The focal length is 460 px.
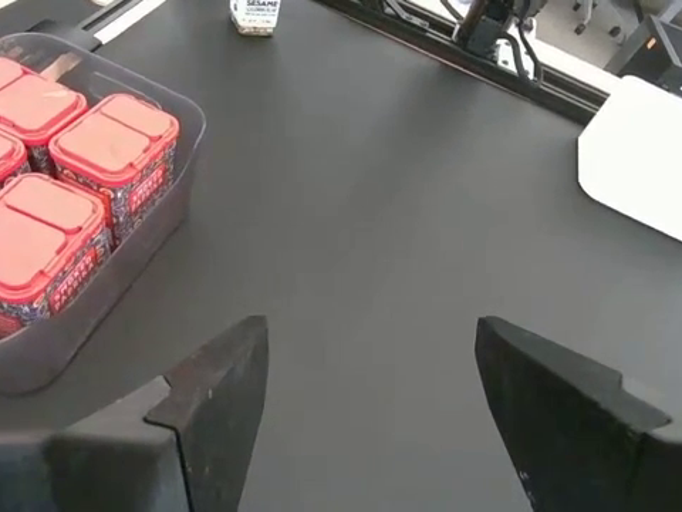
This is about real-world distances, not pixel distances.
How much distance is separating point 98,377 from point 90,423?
0.233m

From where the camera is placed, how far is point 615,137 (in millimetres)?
505

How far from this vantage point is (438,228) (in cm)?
42.0

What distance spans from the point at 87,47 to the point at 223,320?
11.65 inches

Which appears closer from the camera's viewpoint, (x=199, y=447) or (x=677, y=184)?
(x=199, y=447)

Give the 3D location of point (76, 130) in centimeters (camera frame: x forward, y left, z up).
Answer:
(25.2, 14.7, 7.0)

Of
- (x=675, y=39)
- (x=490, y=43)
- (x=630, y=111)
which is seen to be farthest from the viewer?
(x=675, y=39)

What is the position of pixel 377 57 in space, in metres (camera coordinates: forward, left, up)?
(0.557, -0.043, 0.238)

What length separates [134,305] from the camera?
294mm

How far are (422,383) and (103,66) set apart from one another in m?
0.303

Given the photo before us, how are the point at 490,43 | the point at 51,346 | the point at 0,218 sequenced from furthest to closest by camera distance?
the point at 490,43 > the point at 51,346 > the point at 0,218

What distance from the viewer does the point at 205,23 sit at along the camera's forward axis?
0.495 m

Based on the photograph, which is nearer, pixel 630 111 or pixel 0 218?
pixel 0 218

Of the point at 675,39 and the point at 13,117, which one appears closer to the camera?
the point at 13,117

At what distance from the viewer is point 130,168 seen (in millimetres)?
251

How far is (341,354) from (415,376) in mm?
55

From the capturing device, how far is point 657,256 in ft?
1.622

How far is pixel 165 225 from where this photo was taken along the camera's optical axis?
0.309 meters

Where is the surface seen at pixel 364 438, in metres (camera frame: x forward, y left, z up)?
(0.290, -0.015, -0.115)

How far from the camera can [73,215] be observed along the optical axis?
22.2 centimetres

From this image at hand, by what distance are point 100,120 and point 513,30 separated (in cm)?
56.9

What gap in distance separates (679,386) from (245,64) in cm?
50.0

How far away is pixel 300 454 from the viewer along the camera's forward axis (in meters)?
0.273
